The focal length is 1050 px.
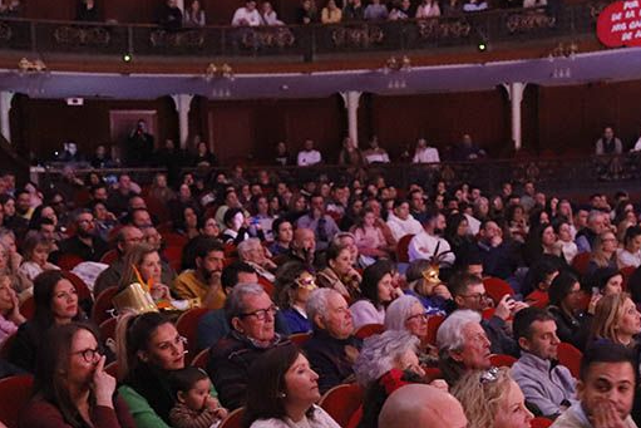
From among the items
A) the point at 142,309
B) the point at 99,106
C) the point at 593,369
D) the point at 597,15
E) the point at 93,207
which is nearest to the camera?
the point at 593,369

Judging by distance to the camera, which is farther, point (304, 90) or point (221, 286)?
point (304, 90)

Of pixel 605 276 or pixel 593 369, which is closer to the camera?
pixel 593 369

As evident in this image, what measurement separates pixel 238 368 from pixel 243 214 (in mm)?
7237

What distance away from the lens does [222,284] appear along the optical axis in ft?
22.4

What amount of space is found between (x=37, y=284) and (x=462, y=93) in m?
18.7

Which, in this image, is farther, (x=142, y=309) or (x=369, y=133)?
(x=369, y=133)

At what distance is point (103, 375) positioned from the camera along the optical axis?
3.61m

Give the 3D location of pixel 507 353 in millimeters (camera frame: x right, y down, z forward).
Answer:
(1005, 749, 5598)

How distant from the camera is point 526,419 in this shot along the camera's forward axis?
2.93 metres

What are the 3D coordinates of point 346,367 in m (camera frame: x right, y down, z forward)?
(0.12, 0.70, 4.81)

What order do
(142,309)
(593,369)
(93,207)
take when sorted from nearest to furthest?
(593,369) → (142,309) → (93,207)

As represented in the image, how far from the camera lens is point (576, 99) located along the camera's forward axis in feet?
70.0

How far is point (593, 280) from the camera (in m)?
6.59

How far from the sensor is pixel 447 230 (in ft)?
39.1

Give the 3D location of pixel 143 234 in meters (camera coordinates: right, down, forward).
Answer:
(-1.29, 0.16, 8.15)

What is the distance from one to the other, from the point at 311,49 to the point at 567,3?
5064mm

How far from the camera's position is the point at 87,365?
3.50 metres

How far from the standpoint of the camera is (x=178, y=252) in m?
10.6

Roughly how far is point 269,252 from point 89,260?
1.49m

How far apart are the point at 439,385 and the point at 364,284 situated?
3356 mm

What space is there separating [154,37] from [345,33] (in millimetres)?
3524

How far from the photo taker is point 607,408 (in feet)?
10.1
